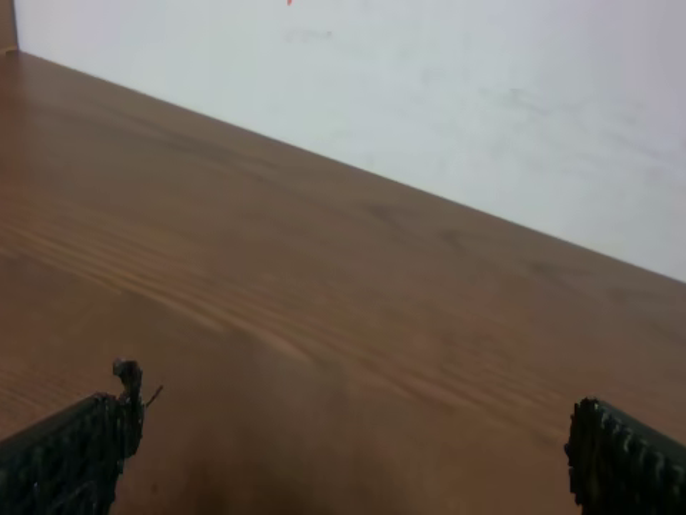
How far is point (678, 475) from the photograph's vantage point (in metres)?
0.065

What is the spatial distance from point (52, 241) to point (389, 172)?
1.292 ft

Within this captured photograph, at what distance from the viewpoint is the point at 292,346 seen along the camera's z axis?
12.88 inches

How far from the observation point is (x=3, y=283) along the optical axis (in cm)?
30.5

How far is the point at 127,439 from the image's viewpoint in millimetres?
101

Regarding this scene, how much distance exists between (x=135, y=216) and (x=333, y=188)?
22.7cm

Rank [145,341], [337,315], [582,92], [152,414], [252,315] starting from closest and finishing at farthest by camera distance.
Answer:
1. [152,414]
2. [145,341]
3. [252,315]
4. [337,315]
5. [582,92]

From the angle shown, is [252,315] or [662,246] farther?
[662,246]

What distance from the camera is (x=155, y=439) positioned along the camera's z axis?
0.246 m

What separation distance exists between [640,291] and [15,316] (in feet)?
2.026

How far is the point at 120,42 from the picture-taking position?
59.8 cm

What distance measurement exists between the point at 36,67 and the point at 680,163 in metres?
0.805

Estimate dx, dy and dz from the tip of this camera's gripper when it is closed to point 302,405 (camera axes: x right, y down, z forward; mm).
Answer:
(-26, 58, 193)

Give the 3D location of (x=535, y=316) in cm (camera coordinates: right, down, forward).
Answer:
(18.5, 5.7, 44.2)

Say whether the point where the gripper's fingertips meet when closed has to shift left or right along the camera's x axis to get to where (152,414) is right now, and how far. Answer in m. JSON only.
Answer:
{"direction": "left", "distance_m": 0.107}

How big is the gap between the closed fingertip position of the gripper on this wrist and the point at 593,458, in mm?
48

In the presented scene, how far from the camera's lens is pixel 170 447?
24.6cm

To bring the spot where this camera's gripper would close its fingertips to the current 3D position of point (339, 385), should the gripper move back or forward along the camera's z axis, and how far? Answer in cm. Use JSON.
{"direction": "forward", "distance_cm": 21.5}

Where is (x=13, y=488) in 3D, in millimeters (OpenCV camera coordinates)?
(-47, 33, 67)

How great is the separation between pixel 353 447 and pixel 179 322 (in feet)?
0.467

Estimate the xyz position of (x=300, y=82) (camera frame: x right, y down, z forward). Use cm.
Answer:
(-5.2, -21.7, 57.6)

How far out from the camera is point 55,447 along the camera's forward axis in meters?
0.075

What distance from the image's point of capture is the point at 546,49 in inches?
19.68

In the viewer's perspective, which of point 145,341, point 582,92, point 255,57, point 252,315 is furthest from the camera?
point 255,57

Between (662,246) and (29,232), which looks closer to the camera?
(29,232)

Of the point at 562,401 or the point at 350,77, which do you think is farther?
the point at 350,77

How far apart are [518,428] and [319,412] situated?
14.2 cm
